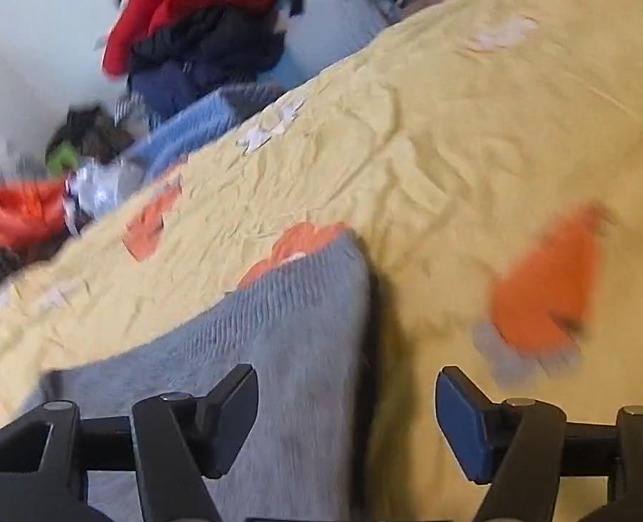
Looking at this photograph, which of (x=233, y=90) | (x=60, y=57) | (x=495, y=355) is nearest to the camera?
(x=495, y=355)

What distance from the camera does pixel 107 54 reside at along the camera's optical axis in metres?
1.87

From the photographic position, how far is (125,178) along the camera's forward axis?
96.4 cm

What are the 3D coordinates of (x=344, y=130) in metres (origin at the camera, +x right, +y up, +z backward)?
(0.020, 0.119, -0.480)

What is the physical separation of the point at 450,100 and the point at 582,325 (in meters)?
0.25

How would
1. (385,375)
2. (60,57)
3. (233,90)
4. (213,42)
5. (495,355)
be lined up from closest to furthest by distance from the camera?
1. (495,355)
2. (385,375)
3. (233,90)
4. (213,42)
5. (60,57)

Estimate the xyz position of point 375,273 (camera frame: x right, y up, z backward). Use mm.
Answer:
(30, -7, -305)

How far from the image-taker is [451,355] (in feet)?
0.74

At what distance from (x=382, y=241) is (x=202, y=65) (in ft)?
4.93

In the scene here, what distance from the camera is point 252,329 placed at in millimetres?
317

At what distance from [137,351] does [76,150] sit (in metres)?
2.41

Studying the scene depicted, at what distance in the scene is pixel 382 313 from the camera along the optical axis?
277 millimetres

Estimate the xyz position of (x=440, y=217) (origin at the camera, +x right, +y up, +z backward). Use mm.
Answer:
(68, 25, -303)

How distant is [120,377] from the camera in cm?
39.3

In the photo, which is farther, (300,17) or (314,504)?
(300,17)

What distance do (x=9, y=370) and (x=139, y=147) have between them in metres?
0.57

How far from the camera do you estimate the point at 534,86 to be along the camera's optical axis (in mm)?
341

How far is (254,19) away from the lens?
1668 millimetres

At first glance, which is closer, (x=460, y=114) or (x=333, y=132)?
(x=460, y=114)

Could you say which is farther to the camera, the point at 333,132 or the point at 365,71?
the point at 365,71

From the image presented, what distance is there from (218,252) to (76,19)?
2.61 meters

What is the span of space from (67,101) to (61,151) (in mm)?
537

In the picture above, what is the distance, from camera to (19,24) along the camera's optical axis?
2.46m
